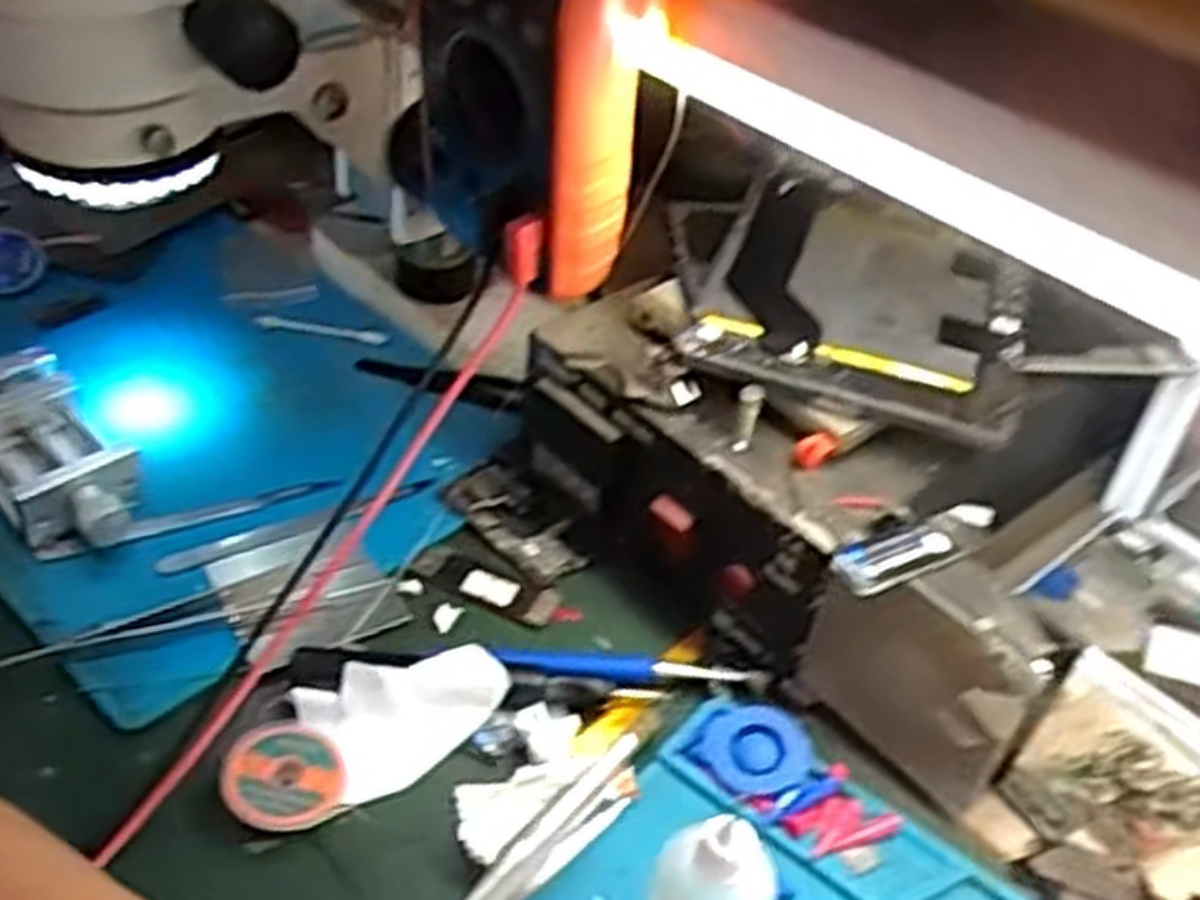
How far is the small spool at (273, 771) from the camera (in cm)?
44.3
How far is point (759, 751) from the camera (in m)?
0.452
